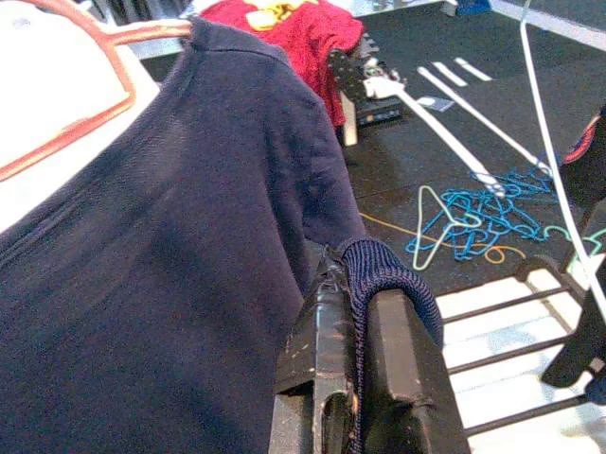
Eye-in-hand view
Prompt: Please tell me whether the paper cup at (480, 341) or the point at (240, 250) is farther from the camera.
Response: Not in frame

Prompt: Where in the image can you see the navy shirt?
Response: (171, 265)

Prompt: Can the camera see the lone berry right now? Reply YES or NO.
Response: NO

